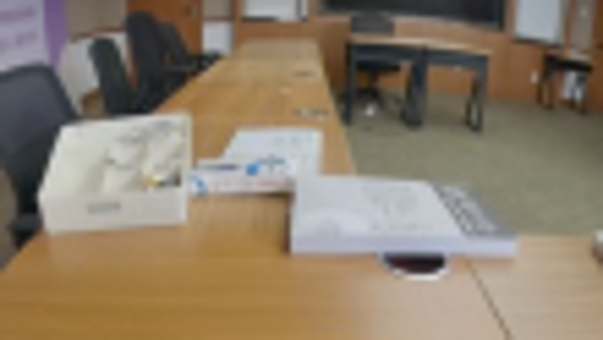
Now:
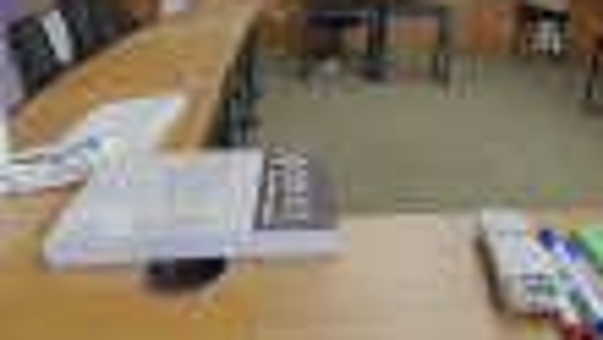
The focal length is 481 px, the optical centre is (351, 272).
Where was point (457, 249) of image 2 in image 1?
[583, 257]
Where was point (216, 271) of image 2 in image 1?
[437, 264]
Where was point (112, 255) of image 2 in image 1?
[353, 247]
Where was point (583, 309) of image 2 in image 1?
out of view
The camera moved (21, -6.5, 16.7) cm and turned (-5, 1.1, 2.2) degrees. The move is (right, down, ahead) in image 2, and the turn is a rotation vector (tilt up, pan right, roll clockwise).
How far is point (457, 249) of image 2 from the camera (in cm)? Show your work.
Match in image 1: (583, 257)
Lens distortion: too large to triangulate
Depth by eye ≈ 44.7 cm
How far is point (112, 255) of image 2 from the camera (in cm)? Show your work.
Match in image 1: (353, 247)
Lens distortion: too large to triangulate
Depth by eye ≈ 40.5 cm
